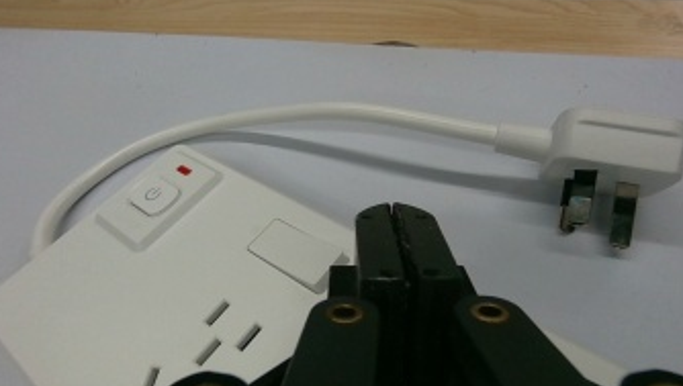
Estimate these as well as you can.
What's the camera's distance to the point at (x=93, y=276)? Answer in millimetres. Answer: ~136 mm
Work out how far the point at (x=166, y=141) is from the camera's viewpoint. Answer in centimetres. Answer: ~20.8 cm
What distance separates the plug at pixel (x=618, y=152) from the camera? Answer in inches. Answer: ~4.9 in
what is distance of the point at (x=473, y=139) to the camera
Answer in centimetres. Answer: ~15.3 cm
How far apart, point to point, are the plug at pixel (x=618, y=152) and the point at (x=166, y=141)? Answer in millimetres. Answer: ~180 mm
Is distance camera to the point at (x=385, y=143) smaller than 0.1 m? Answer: no
